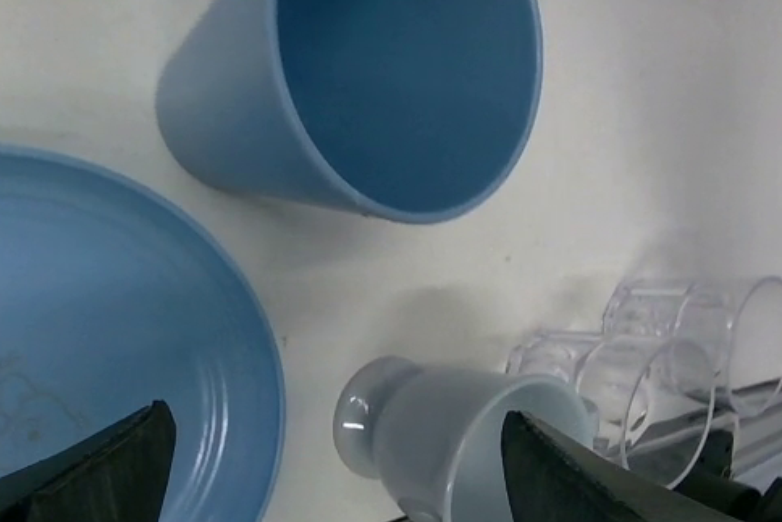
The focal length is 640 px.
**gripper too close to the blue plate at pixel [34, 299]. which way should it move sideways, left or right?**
Right

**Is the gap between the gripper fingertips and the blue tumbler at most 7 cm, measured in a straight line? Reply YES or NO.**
NO

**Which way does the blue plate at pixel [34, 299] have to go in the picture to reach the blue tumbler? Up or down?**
Up

